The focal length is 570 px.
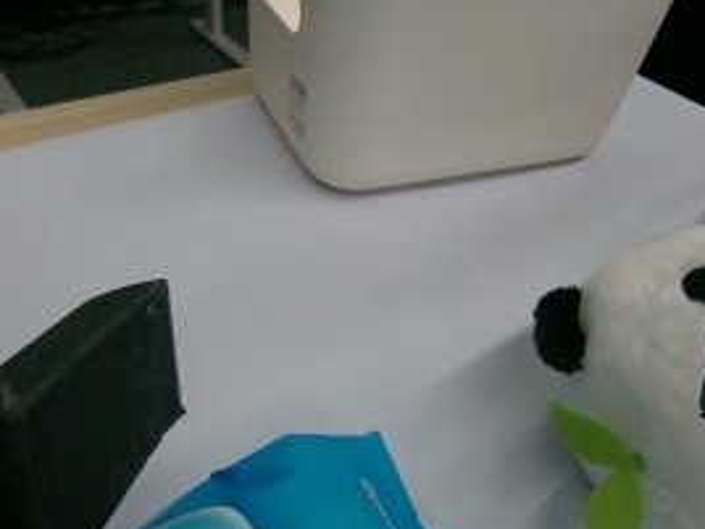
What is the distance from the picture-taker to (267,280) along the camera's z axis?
0.991ft

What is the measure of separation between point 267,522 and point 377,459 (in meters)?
0.068

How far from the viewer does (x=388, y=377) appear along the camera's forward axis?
26.5 cm

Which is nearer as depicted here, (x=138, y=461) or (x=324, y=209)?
(x=138, y=461)

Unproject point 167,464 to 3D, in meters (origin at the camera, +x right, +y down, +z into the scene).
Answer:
(-0.071, 0.077, 0.223)

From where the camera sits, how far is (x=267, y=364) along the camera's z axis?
26.3 centimetres

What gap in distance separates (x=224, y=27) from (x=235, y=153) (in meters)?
2.048

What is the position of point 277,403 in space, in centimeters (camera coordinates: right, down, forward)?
(-3.2, 6.0, 24.8)

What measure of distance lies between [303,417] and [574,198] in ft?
0.847

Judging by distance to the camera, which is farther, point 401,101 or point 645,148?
point 645,148

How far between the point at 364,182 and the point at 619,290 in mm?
190

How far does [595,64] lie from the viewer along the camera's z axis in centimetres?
36.3

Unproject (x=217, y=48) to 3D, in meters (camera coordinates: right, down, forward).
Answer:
(-0.487, -0.780, 2.092)

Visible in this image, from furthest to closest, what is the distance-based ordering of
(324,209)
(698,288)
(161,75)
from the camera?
(161,75) → (324,209) → (698,288)

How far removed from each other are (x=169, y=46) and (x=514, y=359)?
82.60 inches

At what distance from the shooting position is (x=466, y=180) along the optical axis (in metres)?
0.395

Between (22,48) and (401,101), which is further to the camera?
(22,48)

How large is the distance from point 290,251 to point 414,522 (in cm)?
17.4

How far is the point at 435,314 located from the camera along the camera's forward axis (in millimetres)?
297

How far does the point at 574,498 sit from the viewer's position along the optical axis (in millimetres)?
230

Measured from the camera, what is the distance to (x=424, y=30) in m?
0.294

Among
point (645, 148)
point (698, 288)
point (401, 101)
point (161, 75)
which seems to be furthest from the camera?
point (161, 75)

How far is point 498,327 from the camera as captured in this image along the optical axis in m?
0.296
